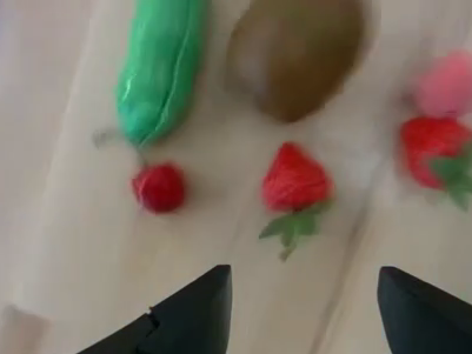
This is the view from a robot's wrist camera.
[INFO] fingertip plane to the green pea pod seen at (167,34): 0.09m.
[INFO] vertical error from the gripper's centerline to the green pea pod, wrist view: Up by 0.07m.
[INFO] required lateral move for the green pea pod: Left.
